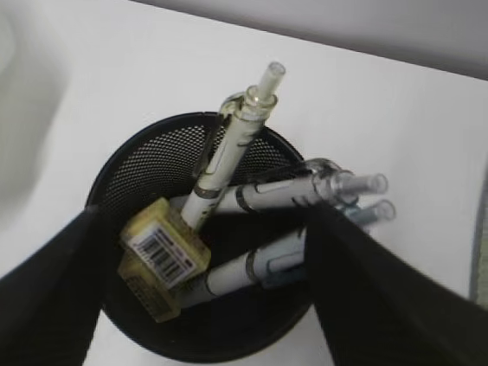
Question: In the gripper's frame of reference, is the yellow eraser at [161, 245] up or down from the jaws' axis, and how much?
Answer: Down 2.9 centimeters.

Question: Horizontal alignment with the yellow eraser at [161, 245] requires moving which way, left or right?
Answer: Left.

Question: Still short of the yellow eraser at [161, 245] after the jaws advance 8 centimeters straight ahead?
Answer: Nope.

